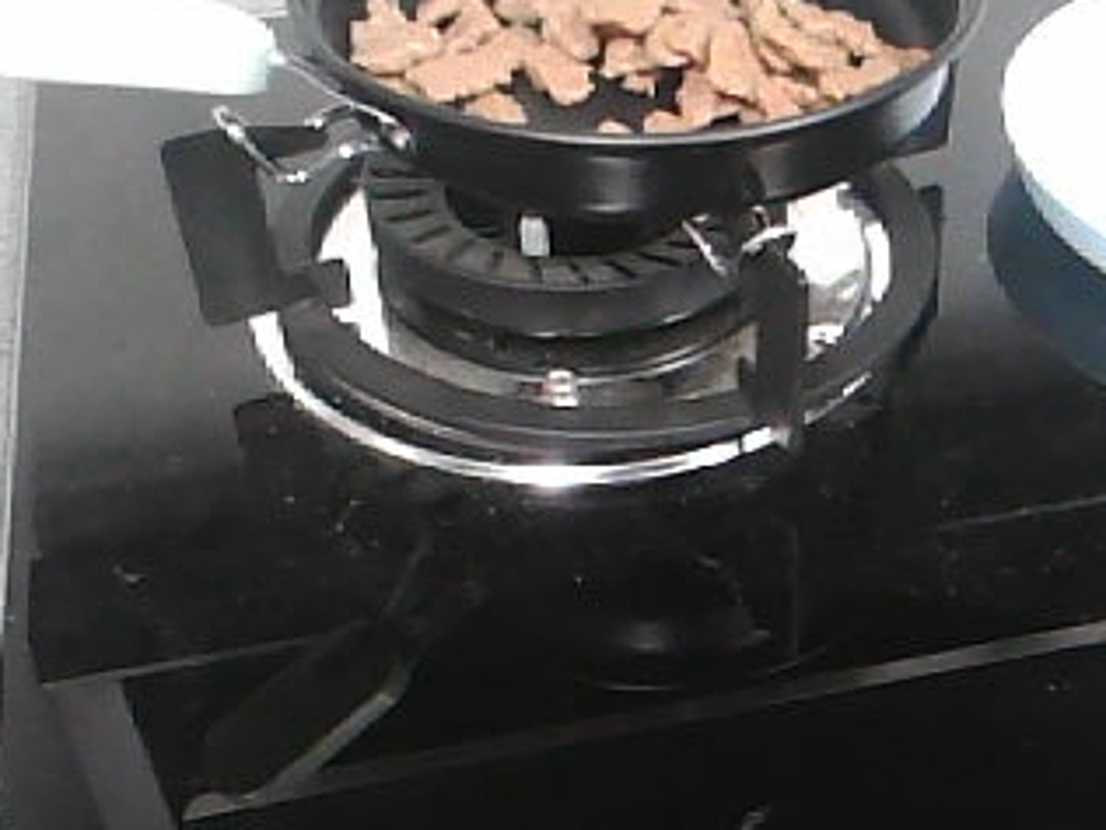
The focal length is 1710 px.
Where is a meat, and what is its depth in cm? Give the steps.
Position in the image: (708, 54)
Edge pixels: (351, 26), (873, 26)
Apparent span = 873 - 351 = 522 px
Physical span ≈ 12.9 cm
Depth = focal length * physical span / apparent span = 1710 * 12.9 / 522 = 42.3 cm
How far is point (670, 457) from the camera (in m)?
0.41
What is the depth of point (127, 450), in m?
0.42
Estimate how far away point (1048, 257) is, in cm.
48.4
